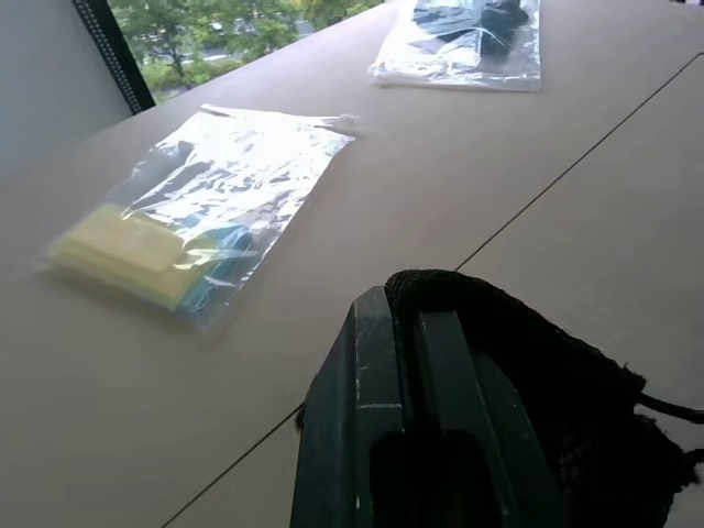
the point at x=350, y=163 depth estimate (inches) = 15
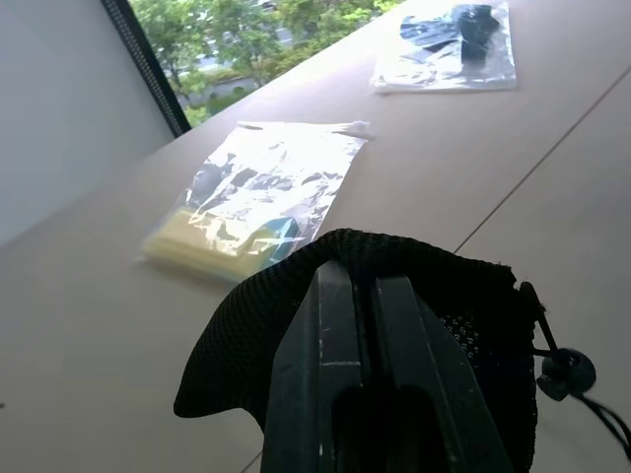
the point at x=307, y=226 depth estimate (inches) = 13
